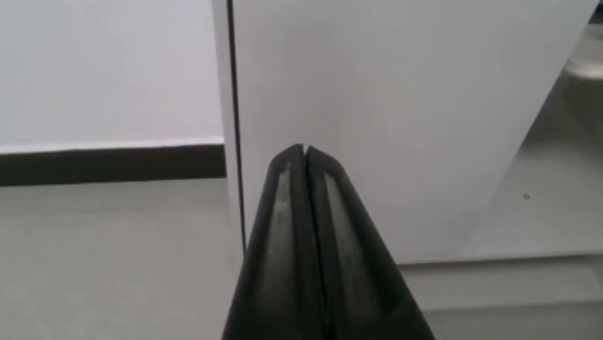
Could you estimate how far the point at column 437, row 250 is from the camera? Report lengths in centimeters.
56.3 centimeters from the camera.
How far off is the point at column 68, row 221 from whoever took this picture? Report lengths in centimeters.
About 74.5 centimeters from the camera.
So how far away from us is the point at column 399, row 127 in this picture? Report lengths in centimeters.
41.6 centimeters from the camera.
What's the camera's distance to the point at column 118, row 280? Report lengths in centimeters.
Looks like 69.3 centimeters.
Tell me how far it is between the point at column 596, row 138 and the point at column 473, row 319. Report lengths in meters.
About 0.306 meters, straight-line.
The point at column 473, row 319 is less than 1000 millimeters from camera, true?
Yes.
